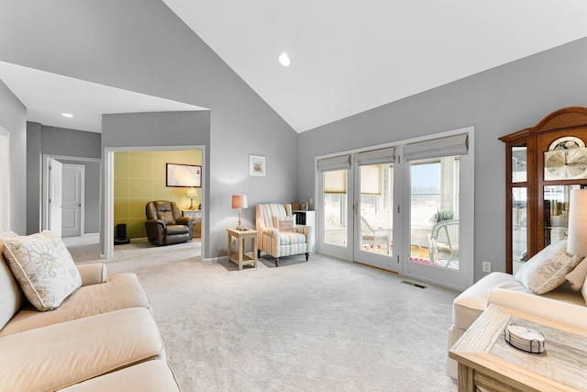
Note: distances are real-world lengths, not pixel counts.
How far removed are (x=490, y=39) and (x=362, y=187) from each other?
2441 millimetres

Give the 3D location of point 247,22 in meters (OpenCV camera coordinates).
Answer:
(-0.65, -2.44, 3.70)

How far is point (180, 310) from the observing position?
8.66 ft

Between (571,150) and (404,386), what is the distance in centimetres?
232

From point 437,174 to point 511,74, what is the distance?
128 centimetres

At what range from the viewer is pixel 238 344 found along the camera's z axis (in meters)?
2.04

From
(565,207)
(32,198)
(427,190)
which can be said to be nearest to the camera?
(565,207)

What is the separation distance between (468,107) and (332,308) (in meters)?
2.78

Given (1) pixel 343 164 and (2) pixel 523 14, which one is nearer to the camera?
(2) pixel 523 14

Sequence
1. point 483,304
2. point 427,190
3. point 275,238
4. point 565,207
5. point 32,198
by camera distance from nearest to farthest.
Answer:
point 483,304 → point 565,207 → point 427,190 → point 275,238 → point 32,198

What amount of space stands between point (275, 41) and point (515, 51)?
2.82 metres

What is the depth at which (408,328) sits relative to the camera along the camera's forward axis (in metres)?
2.31

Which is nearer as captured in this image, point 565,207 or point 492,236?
point 565,207

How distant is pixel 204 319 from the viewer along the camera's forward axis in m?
2.47

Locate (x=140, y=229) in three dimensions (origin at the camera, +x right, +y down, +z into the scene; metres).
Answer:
(-3.90, 0.87, 6.71)

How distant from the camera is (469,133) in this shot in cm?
309

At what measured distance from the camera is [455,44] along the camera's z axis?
2801 mm

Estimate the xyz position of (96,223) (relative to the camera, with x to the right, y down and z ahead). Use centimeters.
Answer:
(-548, 77, 733)

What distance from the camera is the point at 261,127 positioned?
5.17m

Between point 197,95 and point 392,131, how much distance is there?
10.4 feet

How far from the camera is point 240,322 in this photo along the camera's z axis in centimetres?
240

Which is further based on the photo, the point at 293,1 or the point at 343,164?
the point at 343,164

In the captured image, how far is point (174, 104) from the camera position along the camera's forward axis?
4.24 m
